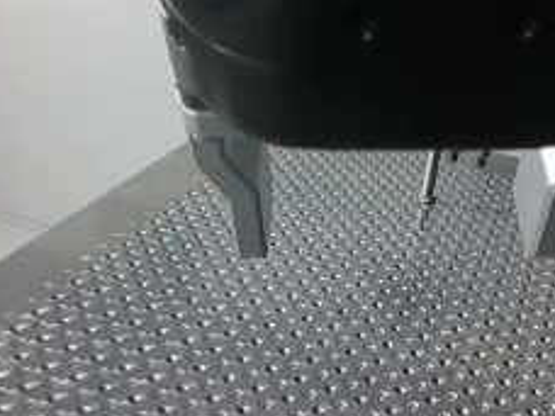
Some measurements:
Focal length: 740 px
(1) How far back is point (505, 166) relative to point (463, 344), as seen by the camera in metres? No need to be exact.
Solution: 0.27 metres
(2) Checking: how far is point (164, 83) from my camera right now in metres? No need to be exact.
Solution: 1.58 metres
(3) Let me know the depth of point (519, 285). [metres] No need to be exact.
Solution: 0.57 metres
